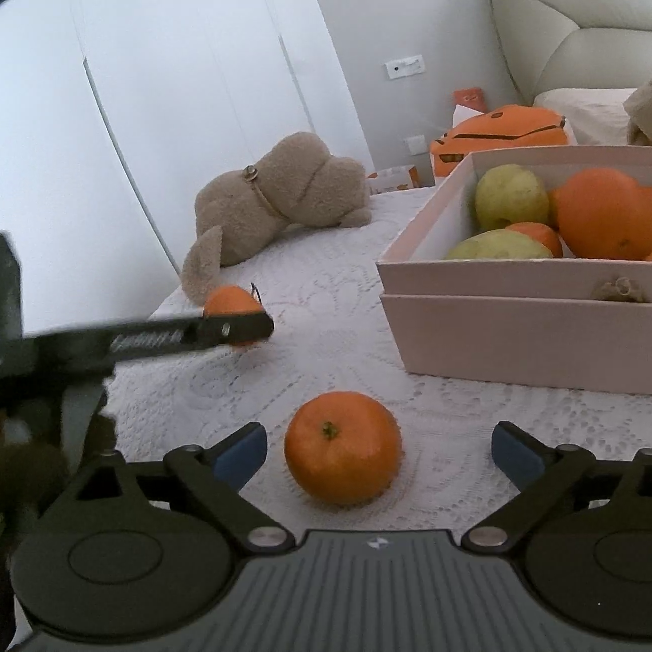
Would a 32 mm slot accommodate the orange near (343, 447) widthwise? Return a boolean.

False

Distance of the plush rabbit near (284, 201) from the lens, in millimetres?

382 mm

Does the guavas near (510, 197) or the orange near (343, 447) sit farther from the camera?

The guavas

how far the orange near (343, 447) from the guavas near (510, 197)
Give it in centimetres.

20.7 cm

